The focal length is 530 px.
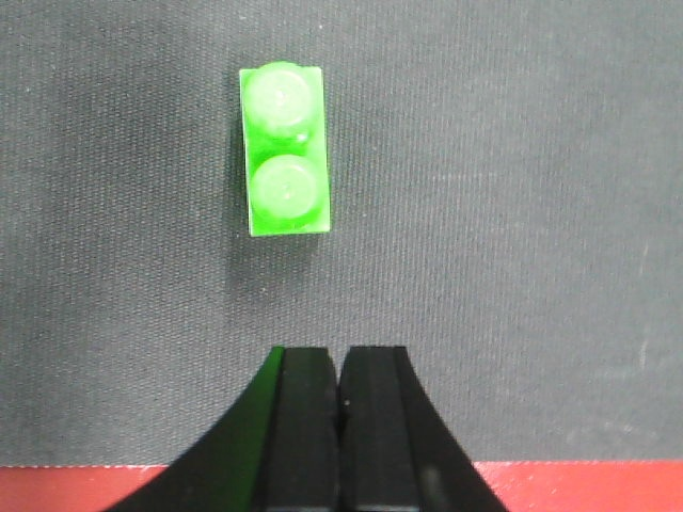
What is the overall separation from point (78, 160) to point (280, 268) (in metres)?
0.098

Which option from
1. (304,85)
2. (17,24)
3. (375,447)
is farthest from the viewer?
(17,24)

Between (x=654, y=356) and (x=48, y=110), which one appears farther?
(x=654, y=356)

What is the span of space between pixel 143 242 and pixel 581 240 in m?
0.201

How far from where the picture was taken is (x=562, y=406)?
0.253 meters

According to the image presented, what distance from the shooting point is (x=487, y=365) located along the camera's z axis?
0.815 feet

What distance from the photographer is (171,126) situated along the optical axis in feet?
0.759

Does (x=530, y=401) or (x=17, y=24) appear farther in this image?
(x=530, y=401)

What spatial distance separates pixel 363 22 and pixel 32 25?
0.464 feet

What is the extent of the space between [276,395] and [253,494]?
0.088 feet

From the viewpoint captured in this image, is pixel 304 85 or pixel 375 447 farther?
pixel 304 85

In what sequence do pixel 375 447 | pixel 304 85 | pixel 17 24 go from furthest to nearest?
pixel 17 24 > pixel 304 85 > pixel 375 447

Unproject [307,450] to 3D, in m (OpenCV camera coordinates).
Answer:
(-0.003, 0.032, 0.077)

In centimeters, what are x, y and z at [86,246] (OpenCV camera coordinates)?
(-10.5, 0.7, 23.0)

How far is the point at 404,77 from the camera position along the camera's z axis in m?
0.240

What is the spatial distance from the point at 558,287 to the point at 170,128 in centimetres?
19.2

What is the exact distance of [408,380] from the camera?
9.5cm

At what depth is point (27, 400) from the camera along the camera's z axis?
0.229 metres

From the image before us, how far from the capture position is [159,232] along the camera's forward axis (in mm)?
233

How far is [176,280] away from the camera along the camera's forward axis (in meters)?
0.234

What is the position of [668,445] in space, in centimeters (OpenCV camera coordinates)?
(16.7, 10.5, 25.9)

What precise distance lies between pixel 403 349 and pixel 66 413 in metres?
0.186

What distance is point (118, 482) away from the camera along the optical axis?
23.5 centimetres
